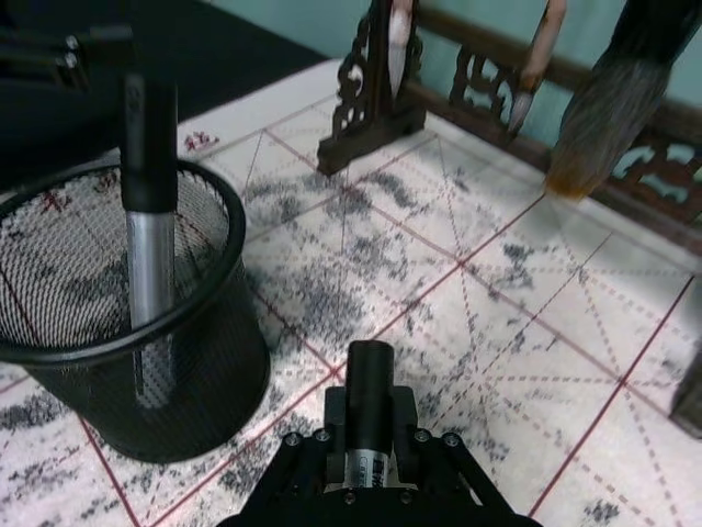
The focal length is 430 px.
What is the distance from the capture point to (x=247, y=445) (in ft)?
0.610

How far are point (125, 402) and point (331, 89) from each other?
32.6 centimetres

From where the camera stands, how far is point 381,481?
0.148 meters

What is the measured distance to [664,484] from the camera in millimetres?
177

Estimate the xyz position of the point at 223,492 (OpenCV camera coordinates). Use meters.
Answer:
(-0.051, 0.093, 0.174)

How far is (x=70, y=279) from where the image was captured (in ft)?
0.707

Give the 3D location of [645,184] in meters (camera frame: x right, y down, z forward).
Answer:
(0.139, -0.037, 0.200)

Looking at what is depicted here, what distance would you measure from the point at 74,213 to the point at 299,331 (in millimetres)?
113

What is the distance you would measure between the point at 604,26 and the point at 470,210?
0.464 feet

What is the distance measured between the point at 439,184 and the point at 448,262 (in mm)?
73

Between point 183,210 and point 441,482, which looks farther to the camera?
point 183,210

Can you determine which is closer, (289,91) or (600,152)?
(600,152)

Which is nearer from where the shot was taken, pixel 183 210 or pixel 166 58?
pixel 183 210

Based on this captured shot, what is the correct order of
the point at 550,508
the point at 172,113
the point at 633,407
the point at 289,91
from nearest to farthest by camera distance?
the point at 172,113, the point at 550,508, the point at 633,407, the point at 289,91

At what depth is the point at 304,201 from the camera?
289 millimetres

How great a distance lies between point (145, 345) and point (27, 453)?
122mm

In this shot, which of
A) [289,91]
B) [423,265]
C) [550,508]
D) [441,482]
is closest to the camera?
[441,482]

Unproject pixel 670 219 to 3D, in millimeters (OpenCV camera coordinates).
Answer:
(149, -21, 198)

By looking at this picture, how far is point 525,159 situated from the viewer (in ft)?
0.777

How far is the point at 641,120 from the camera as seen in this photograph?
16.9cm

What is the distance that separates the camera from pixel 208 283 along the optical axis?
0.124 m

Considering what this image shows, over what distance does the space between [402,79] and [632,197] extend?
145 millimetres

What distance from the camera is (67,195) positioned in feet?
0.540
